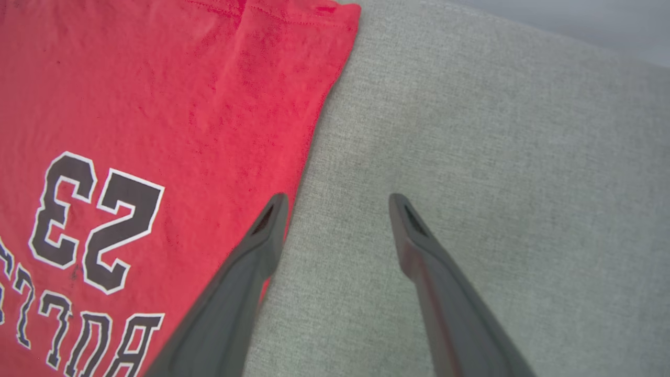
Operator: How far is pixel (105, 333) from pixel (509, 148), in millimeters?
Robot: 320 mm
Operator: How far is pixel (219, 12) from pixel (483, 174), in millimeters?
Robot: 225 mm
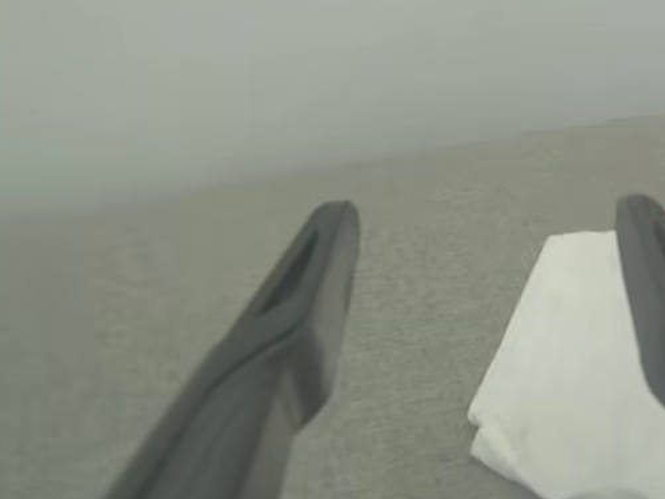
Operator: How far is pixel (163, 278) from pixel (388, 114), in millimeters?
Robot: 287 mm
Operator: How far is pixel (141, 143) from pixel (561, 0), in millimeters?
Robot: 364 mm
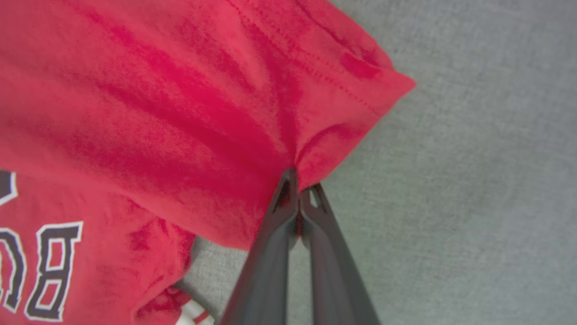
Operator: How far is pixel (177, 73) from pixel (428, 45), in millimeters?
Robot: 123 mm
Operator: How far is pixel (523, 21) from pixel (448, 223), in millimeters?
Robot: 115 mm
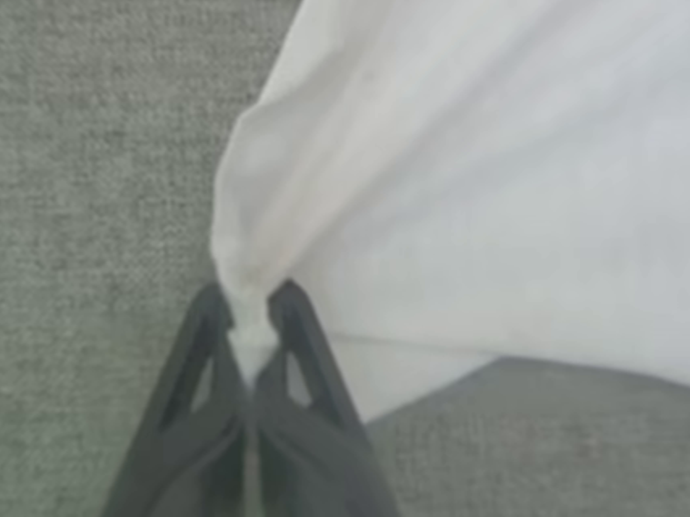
Operator: How far is pixel (209, 275) from pixel (508, 441), in millimeters?
Robot: 48 mm
Operator: How far is pixel (180, 294) from pixel (524, 125), in millimeters?
Robot: 57 mm
